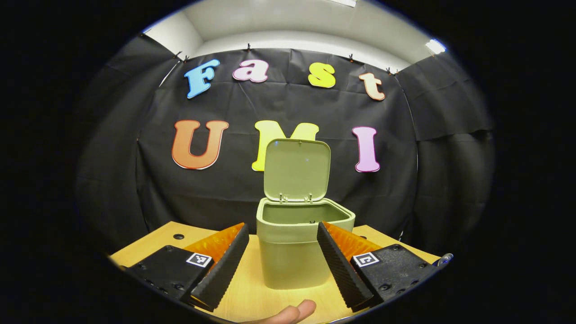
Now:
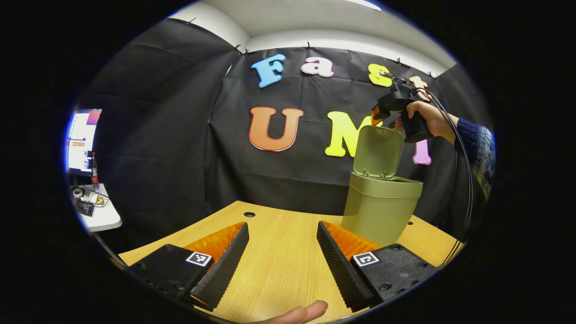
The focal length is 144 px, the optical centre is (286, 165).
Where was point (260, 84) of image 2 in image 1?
[188, 95]
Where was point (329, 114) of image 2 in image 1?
[257, 124]
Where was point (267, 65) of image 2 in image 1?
[199, 73]
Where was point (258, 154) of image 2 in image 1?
[182, 173]
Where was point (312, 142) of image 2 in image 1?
[237, 157]
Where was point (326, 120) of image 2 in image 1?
[254, 131]
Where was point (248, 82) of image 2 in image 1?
[178, 93]
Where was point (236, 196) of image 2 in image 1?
[171, 216]
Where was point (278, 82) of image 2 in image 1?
[206, 91]
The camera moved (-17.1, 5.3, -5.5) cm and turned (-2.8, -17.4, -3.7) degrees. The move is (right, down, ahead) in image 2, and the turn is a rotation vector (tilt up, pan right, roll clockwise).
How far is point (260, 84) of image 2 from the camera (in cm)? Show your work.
In image 1: (188, 95)
Lens distortion: too large to triangulate
Depth by eye ≈ 77.6 cm
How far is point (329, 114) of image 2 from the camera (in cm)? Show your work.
In image 1: (257, 124)
Lens distortion: too large to triangulate
Depth by eye ≈ 75.8 cm
